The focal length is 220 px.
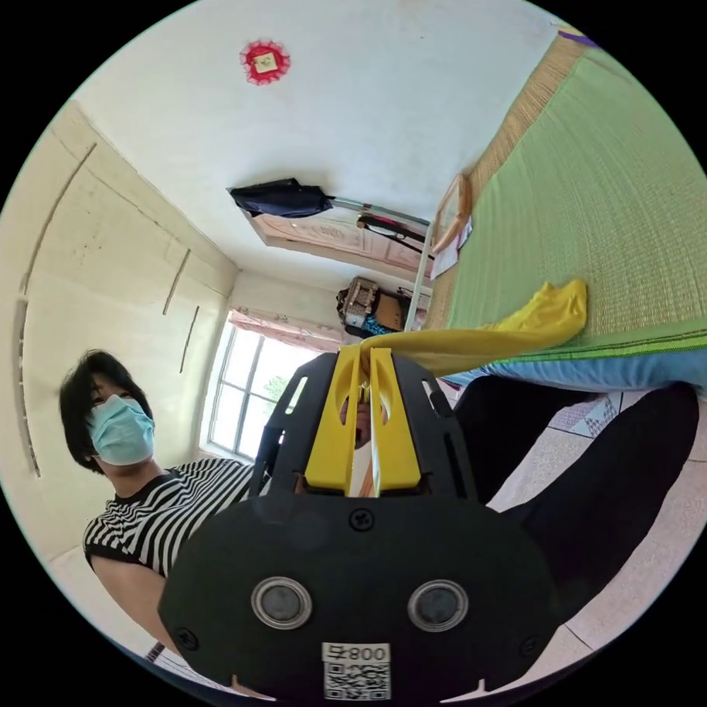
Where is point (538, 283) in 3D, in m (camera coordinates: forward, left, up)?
(0.376, -0.425, 0.164)

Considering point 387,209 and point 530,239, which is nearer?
point 530,239

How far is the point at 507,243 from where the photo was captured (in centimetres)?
52.9

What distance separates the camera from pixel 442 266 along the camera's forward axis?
1.139 meters

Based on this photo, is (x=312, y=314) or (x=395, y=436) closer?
(x=395, y=436)

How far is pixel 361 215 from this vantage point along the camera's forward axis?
155.7 cm

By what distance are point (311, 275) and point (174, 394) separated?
2.971m

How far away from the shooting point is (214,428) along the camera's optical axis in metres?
3.687

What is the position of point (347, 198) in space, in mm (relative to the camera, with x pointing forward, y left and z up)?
(1465, 60, 1214)

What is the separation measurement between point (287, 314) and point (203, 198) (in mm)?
2203

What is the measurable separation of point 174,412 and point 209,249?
8.806 ft

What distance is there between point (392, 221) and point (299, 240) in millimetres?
1410

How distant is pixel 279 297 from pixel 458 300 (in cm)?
328.0

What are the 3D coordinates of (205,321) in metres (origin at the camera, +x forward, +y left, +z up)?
(3.174, 2.505, 0.530)

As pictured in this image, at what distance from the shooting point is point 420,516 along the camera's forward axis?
44 millimetres

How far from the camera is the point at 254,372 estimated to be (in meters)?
3.705

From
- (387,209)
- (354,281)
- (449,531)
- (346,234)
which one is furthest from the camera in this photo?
(354,281)

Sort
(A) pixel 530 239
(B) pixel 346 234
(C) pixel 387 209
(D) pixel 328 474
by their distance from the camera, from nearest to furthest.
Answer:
(D) pixel 328 474 → (A) pixel 530 239 → (C) pixel 387 209 → (B) pixel 346 234

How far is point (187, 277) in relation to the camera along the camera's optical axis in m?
2.469

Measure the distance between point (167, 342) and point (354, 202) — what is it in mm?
3055

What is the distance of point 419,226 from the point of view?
1486 millimetres

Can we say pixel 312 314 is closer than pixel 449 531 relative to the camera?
No

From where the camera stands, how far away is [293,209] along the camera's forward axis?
1467 millimetres
